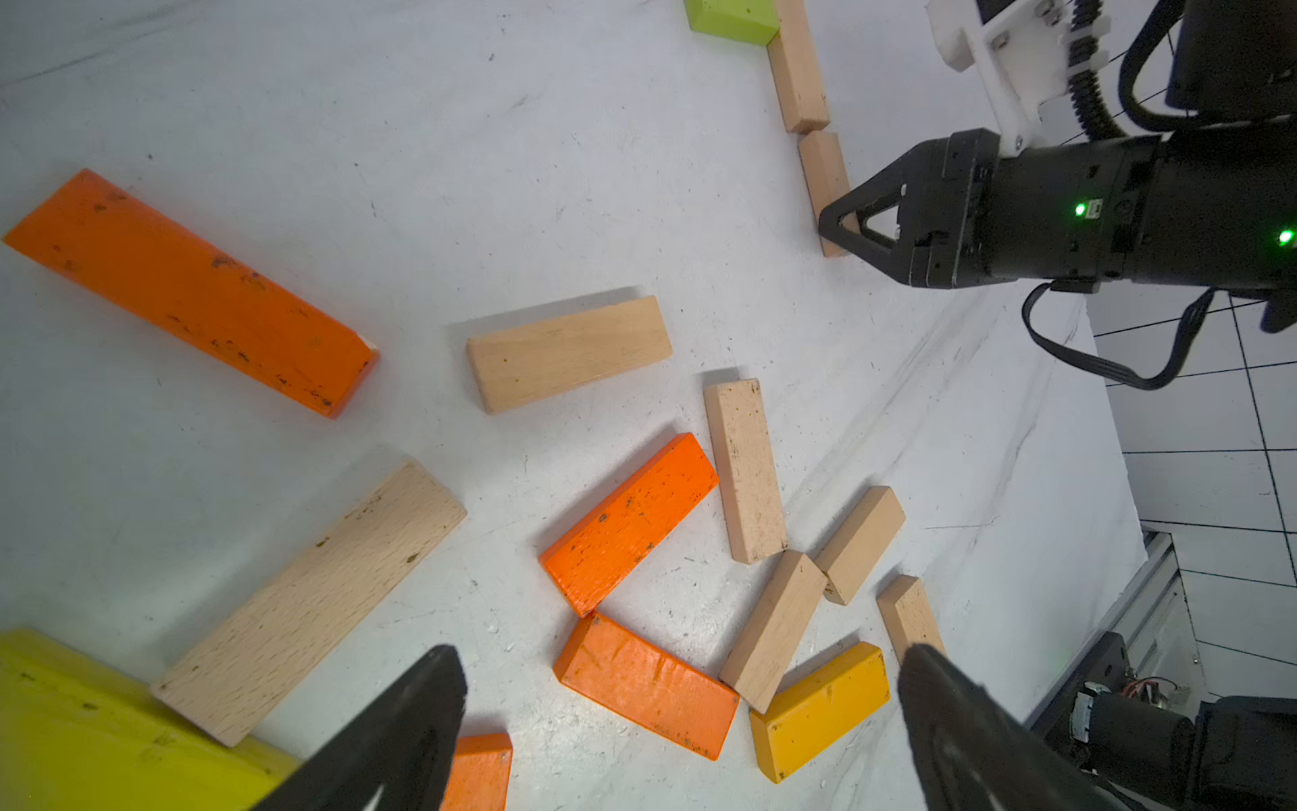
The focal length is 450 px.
Prompt: The yellow block at pixel <826, 705>: how wide?
Response: Close to 3.5 centimeters.

Prompt: Identify whichever of the yellow block at pixel <826, 705> and the orange block at pixel <254, 339> lies farther from the camera.
Response: That would be the yellow block.

